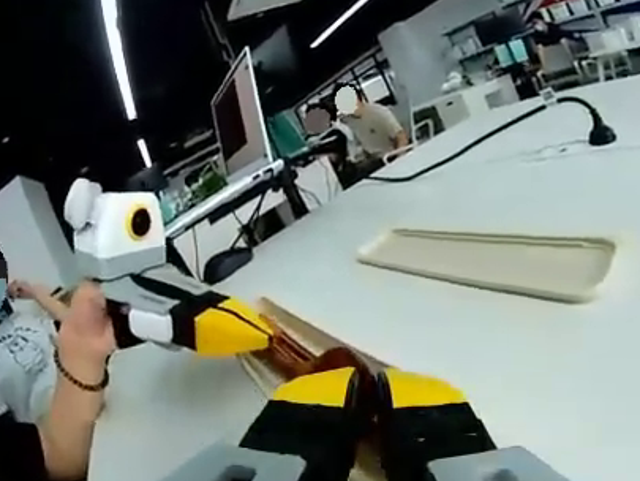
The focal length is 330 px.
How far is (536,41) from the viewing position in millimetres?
2988

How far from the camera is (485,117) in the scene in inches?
31.52

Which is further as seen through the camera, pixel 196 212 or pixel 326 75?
pixel 326 75

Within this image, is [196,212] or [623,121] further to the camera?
[196,212]

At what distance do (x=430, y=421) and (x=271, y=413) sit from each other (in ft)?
0.132

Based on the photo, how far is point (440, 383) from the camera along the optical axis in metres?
0.089

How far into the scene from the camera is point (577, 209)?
0.202m

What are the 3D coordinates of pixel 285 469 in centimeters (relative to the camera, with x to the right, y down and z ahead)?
(-0.9, 4.6, 5.6)

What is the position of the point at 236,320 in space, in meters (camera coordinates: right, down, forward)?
(-0.056, 0.052, 0.212)

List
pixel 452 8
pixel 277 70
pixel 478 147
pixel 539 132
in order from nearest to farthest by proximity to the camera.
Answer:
pixel 539 132 → pixel 478 147 → pixel 277 70 → pixel 452 8

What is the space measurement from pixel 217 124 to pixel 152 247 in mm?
705

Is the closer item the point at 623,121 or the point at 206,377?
the point at 206,377

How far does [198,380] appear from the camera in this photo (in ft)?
0.861

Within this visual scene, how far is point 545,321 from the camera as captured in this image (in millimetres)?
138

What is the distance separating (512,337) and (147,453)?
25.7cm

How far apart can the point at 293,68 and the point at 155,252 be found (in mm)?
1706

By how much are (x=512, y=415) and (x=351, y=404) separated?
76 millimetres

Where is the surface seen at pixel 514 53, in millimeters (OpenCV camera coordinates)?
(2016, -2006, 2707)

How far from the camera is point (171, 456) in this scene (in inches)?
6.99

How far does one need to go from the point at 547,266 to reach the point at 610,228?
0.191 feet

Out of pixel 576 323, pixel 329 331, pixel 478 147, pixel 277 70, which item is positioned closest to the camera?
pixel 576 323

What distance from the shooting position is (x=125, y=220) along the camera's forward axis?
226 millimetres

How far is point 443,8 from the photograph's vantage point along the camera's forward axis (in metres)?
4.023
